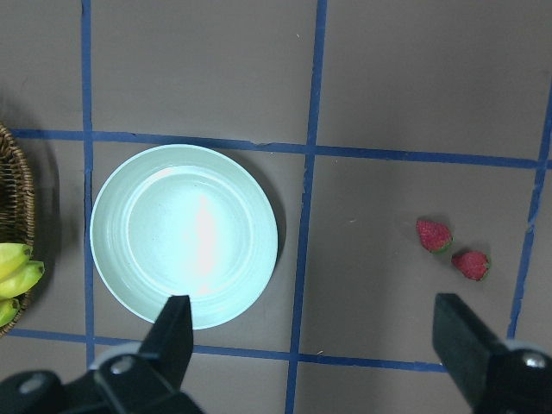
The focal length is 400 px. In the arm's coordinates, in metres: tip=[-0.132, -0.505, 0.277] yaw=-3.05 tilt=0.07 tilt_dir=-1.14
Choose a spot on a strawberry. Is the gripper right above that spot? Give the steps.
Strawberry: pixel (435, 237)
Spot straight below the gripper: (305, 205)
Error right in the picture ~ 0.130 m
Error up in the picture ~ -0.030 m
Picture right, in the arm's axes = (cos(yaw), sin(yaw)) = (cos(-3.05), sin(-3.05)) = (-0.996, -0.091)
Picture up, in the arm's axes = (-sin(yaw), cos(yaw)) = (0.091, -0.996)
Move = error right * picture right + error up * picture up = 0.130 * (-0.996, -0.091) + (-0.030) * (0.091, -0.996) = (-0.132, 0.018) m
Target = tip + move = (-0.132, -0.505) + (-0.132, 0.018) = (-0.264, -0.487) m
Length of the move = sqrt((-0.132)**2 + 0.018**2) = 0.133 m
Lined up (within 0.02 m)? 0.133 >= 0.02, so no
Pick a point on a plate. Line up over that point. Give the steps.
Plate: pixel (183, 223)
Spot straight below the gripper: (305, 205)
Error right in the picture ~ -0.131 m
Error up in the picture ~ -0.018 m
Picture right, in the arm's axes = (cos(yaw), sin(yaw)) = (cos(-3.05), sin(-3.05)) = (-0.996, -0.091)
Picture up, in the arm's axes = (-sin(yaw), cos(yaw)) = (0.091, -0.996)
Move = error right * picture right + error up * picture up = -0.131 * (-0.996, -0.091) + (-0.018) * (0.091, -0.996) = (0.129, 0.030) m
Target = tip + move = (-0.132, -0.505) + (0.129, 0.030) = (-0.003, -0.475) m
Length of the move = sqrt(0.129**2 + 0.030**2) = 0.132 m
Lined up before moving (within 0.02 m)? 0.132 >= 0.02, so no
